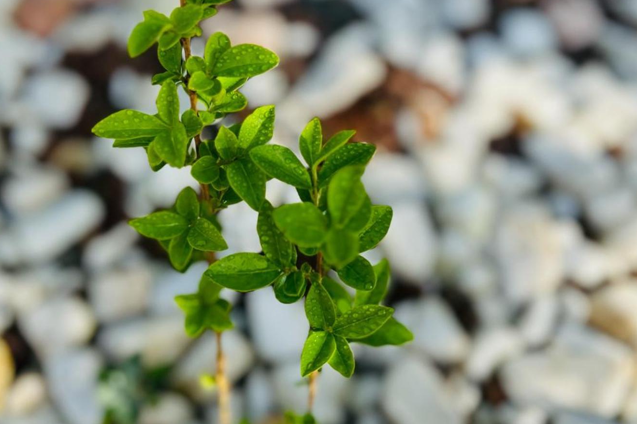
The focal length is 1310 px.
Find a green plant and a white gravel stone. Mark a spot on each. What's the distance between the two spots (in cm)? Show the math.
Green plant: at (238, 148), depth ~ 39.5 cm
White gravel stone: at (572, 374), depth ~ 56.5 cm
Difference in the image plane ~ 16.8 cm
Depth difference = 56.5 - 39.5 = 17.0 cm
Straight-line distance = sqrt(difference in the image plane**2 + depth difference**2) = sqrt(16.8**2 + 17.0**2) = 23.9 cm
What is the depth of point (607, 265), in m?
0.612
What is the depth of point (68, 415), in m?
0.551
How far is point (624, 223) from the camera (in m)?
0.627
